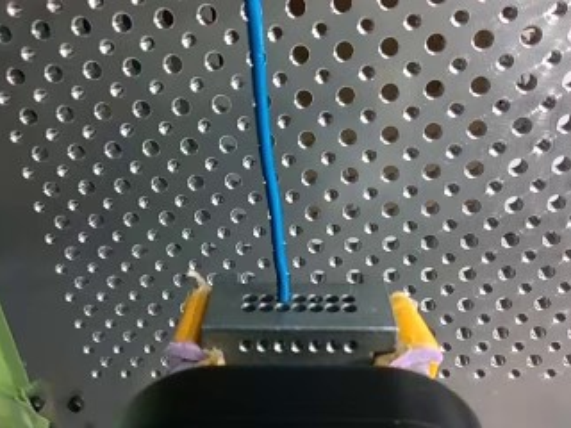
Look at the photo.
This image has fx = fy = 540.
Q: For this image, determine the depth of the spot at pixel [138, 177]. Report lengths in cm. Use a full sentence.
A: From the viewpoint of this photo, the spot at pixel [138, 177] is 28.5 cm away.
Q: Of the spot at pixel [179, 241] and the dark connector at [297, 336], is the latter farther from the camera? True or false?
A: False.
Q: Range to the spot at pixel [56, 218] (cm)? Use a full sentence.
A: The spot at pixel [56, 218] has a depth from the camera of 30.3 cm.
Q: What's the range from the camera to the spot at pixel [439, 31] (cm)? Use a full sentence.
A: The z-distance from the camera to the spot at pixel [439, 31] is 23.8 cm.
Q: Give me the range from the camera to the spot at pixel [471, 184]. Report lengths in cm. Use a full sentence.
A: From where the picture was taken, the spot at pixel [471, 184] is about 26.6 cm away.
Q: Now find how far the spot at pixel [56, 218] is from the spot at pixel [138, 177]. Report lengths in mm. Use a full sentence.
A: The distance from the spot at pixel [138, 177] to the spot at pixel [56, 218] is 58 mm.
